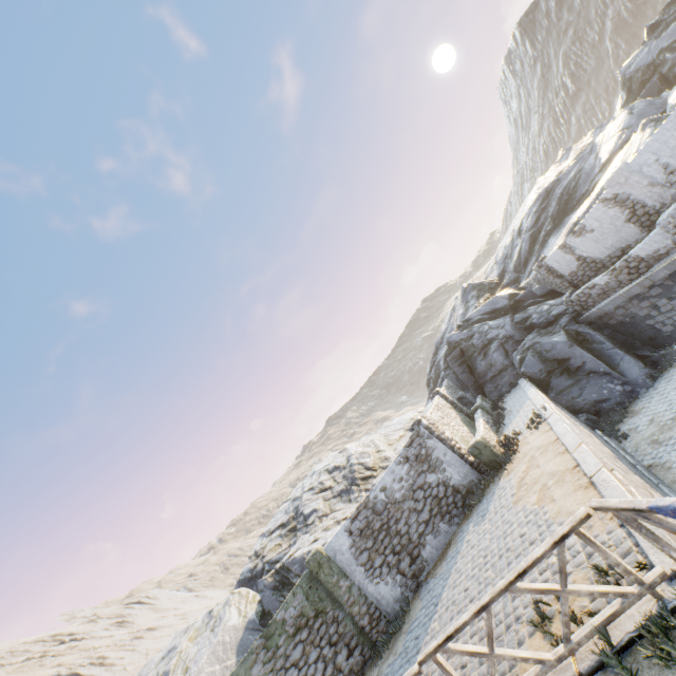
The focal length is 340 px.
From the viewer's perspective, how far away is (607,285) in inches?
571

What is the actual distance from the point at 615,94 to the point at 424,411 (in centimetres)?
8996

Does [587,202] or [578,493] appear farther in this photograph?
[587,202]

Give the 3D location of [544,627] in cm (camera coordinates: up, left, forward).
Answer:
(-453, -323, 528)

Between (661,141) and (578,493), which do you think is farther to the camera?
(661,141)

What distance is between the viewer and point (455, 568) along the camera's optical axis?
31.0ft

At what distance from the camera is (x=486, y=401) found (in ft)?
66.6

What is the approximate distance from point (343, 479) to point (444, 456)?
368 inches

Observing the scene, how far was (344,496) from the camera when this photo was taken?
1861 cm

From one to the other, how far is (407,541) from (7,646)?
248 ft

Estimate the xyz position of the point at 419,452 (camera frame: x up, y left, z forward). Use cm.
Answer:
(-429, -306, 1264)

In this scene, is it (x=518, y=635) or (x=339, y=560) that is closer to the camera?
(x=518, y=635)

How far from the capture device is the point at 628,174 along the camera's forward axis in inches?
460

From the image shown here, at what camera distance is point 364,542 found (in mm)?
11391

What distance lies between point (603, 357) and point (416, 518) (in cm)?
1151

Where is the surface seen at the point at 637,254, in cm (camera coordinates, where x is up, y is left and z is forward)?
(311, -1109, 1252)

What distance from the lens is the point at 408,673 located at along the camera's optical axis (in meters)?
5.21

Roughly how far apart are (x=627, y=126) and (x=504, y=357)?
17202 millimetres

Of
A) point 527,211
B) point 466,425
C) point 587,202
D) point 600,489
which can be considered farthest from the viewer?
point 527,211

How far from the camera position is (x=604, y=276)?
561 inches

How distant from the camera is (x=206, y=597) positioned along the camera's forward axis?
63.4 m

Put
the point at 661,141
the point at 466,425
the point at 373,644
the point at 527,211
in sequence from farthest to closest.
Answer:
1. the point at 527,211
2. the point at 466,425
3. the point at 661,141
4. the point at 373,644

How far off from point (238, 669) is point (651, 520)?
39.2 feet
